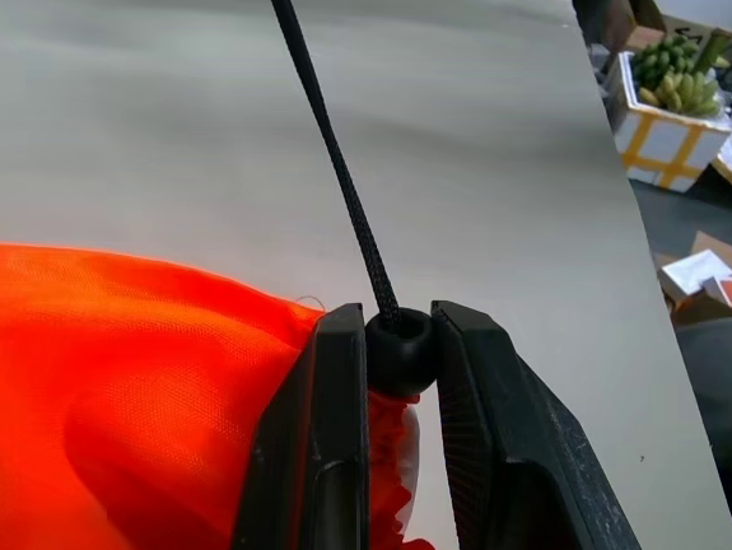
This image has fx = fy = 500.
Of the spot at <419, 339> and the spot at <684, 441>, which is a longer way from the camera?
spot at <684, 441>
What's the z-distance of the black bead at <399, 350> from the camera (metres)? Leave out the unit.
0.091
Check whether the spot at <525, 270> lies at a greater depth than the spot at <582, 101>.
no
